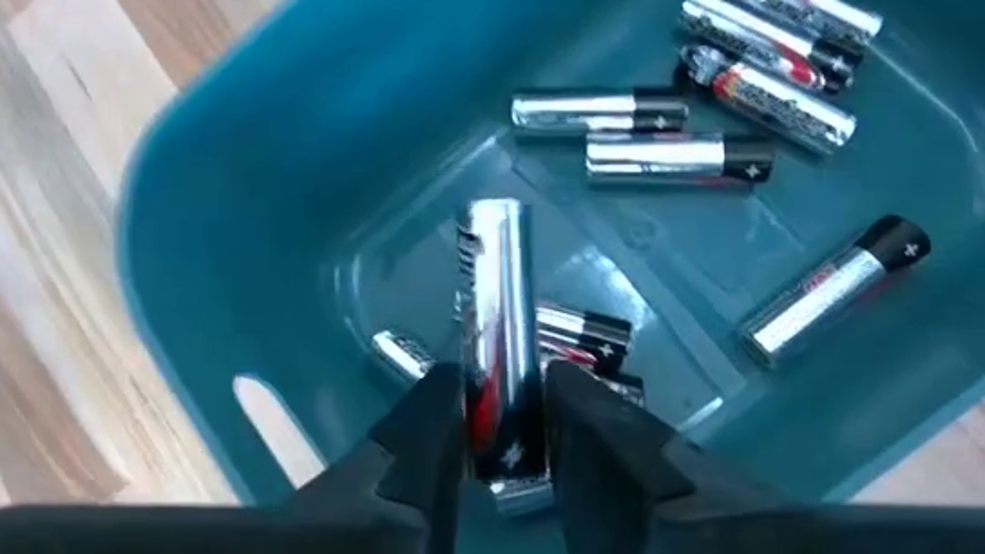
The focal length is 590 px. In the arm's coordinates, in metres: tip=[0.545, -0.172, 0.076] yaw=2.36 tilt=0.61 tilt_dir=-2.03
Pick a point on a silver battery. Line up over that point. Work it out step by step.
Silver battery: pixel (493, 337)
Where the gripper would land: (498, 391)
Offset right in the image ≈ 0.001 m
Offset up in the image ≈ 0.009 m
Image right, in the arm's axes = (cos(yaw), sin(yaw)) = (cos(2.36), sin(2.36)) = (-0.710, 0.704)
Image up, in the arm's axes = (-sin(yaw), cos(yaw)) = (-0.704, -0.710)
Move = offset right × image right + offset up × image up = 0.001 × (-0.710, 0.704) + 0.009 × (-0.704, -0.710) = (-0.007, -0.006) m
Goal = tip + move = (0.545, -0.172) + (-0.007, -0.006) = (0.538, -0.178) m
Distance to move = √((-0.007)² + (-0.006)²) = 0.009 m
Lined up before the move (within 0.02 m)? 0.009 < 0.02, so yes
